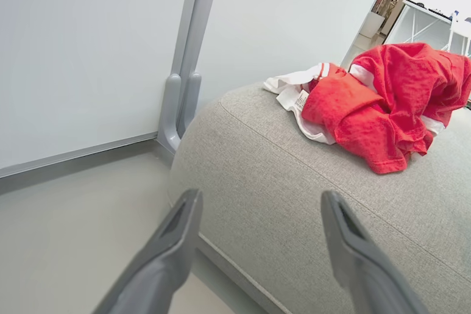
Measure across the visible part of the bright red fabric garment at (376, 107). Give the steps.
True size ≈ 18.1 cm
Edges: (346, 149), (425, 44)
Apparent size = √((425 - 346)² + (149 - 44)²) = 131 px
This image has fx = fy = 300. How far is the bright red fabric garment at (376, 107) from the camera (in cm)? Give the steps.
Distance = focal length × true size / apparent size = 300 × 18.1 / 131 = 41.5 cm
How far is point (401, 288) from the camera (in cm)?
6.8
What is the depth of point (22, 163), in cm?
54.9
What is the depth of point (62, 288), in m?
0.480
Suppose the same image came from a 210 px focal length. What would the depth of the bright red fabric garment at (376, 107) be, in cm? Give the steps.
Distance = focal length × true size / apparent size = 210 × 18.1 / 131 = 29.0 cm
